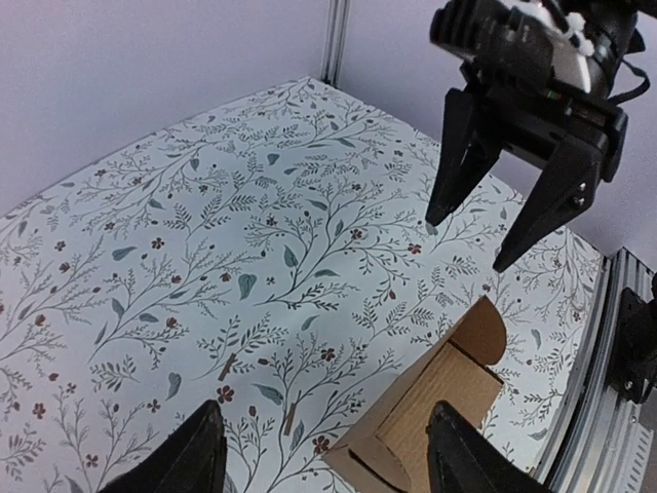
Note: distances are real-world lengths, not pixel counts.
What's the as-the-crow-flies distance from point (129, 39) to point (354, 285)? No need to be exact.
around 47 centimetres
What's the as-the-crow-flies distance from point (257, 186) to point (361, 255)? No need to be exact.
around 17 centimetres
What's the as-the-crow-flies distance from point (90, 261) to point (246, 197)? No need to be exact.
around 22 centimetres
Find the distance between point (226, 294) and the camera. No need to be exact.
around 36 centimetres
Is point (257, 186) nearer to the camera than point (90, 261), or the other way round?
point (90, 261)
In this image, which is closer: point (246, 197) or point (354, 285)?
point (354, 285)
